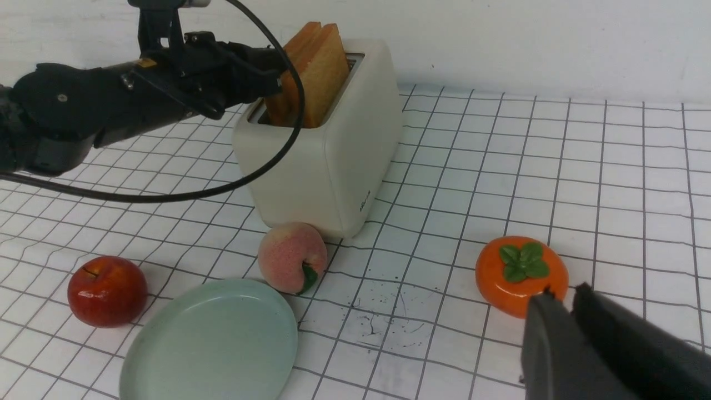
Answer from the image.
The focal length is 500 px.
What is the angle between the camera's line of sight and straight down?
46 deg.
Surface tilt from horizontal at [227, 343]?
1 deg.
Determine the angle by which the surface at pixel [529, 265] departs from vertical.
82 deg.
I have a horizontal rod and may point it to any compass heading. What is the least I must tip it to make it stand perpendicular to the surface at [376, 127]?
2 deg.
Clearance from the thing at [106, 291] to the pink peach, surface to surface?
139 mm.
